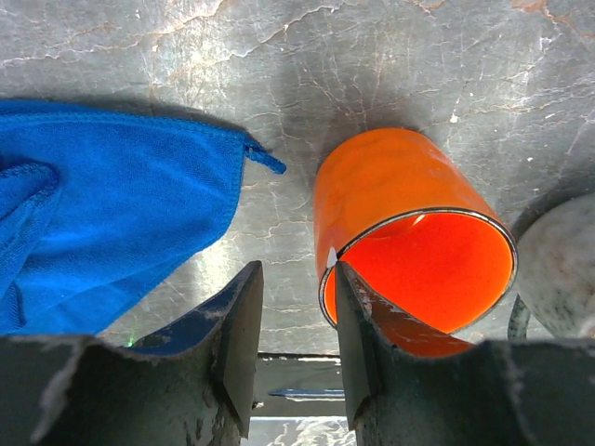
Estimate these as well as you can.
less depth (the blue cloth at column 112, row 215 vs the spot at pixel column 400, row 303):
spot at pixel column 400, row 303
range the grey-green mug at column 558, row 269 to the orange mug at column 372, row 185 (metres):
0.134
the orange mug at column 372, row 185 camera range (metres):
0.156
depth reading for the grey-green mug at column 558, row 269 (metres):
0.205
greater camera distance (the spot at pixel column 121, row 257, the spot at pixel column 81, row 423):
spot at pixel column 121, row 257
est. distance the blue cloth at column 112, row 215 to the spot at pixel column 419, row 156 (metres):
0.185
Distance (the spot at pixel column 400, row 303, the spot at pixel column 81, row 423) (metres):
0.179
